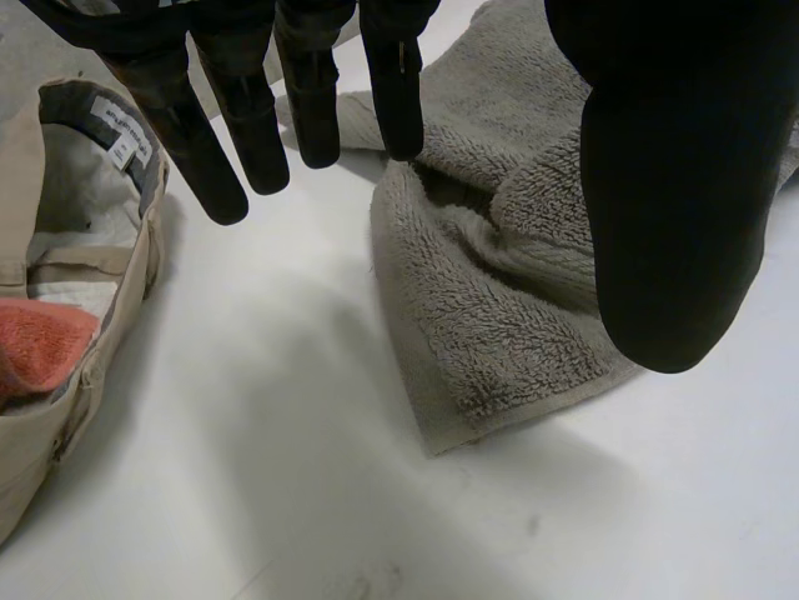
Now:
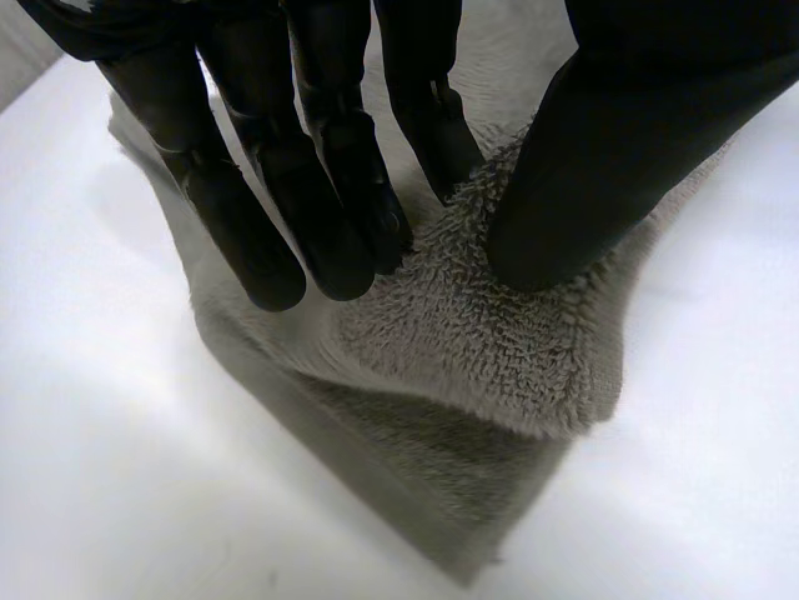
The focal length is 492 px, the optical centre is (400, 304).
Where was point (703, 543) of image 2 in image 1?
out of view
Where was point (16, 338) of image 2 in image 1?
[228, 252]
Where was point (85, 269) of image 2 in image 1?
[304, 206]
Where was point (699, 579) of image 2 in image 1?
out of view
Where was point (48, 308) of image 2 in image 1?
[262, 232]
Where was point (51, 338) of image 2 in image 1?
[262, 255]
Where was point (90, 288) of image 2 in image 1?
[307, 220]
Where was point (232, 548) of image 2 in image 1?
[460, 477]
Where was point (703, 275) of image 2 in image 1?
out of view
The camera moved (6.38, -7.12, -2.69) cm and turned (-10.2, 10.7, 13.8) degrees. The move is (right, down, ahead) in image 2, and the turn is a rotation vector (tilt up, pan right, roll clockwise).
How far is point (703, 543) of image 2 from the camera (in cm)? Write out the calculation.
In image 1: out of view, so can't triangulate
Estimated depth: about 14.8 cm
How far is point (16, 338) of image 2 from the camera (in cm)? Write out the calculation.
In image 1: (228, 252)
Lens distortion: small
Corrected for the turn = (228, 252) rotated by (10.2, -10.7, -13.8) degrees = (90, 213)
Shift in y = 213 - 338 = -125 px
Pixels from centre = 213 - 304 = -91 px
Depth = (focal length * move down - pixels from centre * move ahead) / shift = (492 * (-7.12) - (-91) * (-2.69)) / (-125) = (-3503.04 - 244.79) / (-125) = -3747.83 / (-125) = 30.0 cm
